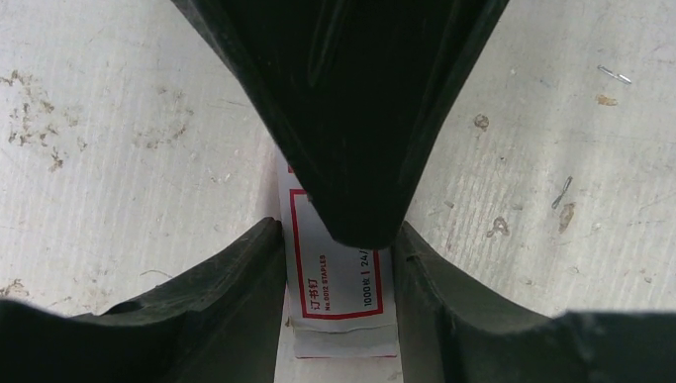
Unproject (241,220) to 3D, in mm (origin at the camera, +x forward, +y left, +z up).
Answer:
(156, 34, -10)

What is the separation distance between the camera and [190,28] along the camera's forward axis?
5.89 inches

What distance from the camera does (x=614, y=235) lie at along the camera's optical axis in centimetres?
14.8

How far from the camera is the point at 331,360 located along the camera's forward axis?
159mm

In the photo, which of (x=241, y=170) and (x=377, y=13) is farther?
(x=241, y=170)

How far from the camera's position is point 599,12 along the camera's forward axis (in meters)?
0.140

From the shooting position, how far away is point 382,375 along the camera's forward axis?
0.159 meters

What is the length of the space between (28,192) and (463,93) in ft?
0.531

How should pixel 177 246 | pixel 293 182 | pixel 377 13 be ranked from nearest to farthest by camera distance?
pixel 377 13 → pixel 293 182 → pixel 177 246

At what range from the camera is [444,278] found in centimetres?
9.2

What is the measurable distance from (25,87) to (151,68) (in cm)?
4.8

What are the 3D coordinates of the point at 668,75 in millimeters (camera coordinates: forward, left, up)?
(141, -113, 40)

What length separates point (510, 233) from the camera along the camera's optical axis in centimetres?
15.0

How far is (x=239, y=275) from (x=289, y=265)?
0.150ft

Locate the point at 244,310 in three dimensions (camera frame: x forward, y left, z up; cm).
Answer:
(8.7, 1.8, -2.4)

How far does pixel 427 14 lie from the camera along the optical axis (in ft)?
0.230

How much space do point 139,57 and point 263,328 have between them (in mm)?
107

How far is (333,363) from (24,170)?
0.439ft

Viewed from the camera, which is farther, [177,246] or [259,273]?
[177,246]

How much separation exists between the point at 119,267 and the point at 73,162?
4.2cm

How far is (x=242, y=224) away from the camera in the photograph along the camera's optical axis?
0.156 m

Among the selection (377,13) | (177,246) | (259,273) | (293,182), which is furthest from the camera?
(177,246)

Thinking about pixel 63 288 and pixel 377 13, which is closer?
pixel 377 13
